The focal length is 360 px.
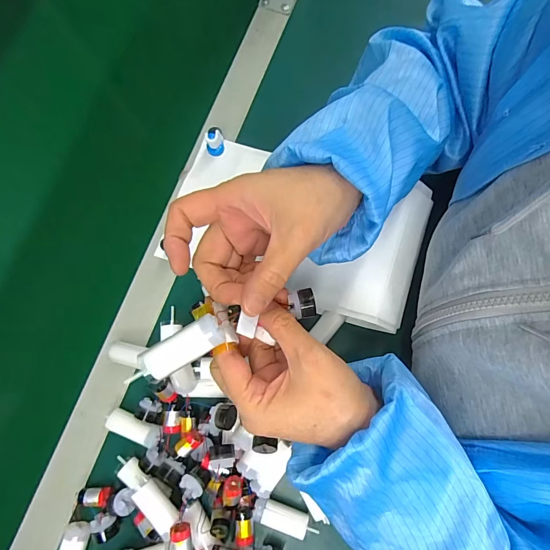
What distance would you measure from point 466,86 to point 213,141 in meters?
0.245

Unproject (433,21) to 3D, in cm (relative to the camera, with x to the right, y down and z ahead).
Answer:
(14.6, -23.1, 33.4)

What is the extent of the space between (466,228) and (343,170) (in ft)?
0.359

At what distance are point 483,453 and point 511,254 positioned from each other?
123mm

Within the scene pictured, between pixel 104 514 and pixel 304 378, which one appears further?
pixel 104 514

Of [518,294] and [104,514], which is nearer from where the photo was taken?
[518,294]

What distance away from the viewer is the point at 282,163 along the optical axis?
0.815 ft

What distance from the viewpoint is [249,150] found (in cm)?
41.4

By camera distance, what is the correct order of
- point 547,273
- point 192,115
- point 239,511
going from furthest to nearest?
1. point 192,115
2. point 239,511
3. point 547,273

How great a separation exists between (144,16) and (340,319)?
2.813ft

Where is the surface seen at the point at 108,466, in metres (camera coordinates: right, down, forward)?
(-0.153, 0.179, 0.340)

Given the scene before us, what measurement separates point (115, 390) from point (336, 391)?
24.6 cm

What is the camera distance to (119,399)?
0.357 metres

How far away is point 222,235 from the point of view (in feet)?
0.812

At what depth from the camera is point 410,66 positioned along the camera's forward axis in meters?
0.288

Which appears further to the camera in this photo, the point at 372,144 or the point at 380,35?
the point at 380,35

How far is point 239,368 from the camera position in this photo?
0.231 m

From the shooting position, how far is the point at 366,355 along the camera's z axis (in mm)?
345

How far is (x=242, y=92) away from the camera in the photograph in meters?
0.434

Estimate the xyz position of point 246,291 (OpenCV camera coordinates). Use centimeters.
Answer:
(-1.7, 1.1, 22.4)

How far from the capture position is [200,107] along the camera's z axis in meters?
1.020

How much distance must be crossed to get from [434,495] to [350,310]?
163 millimetres

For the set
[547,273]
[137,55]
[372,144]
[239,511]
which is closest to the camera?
[547,273]
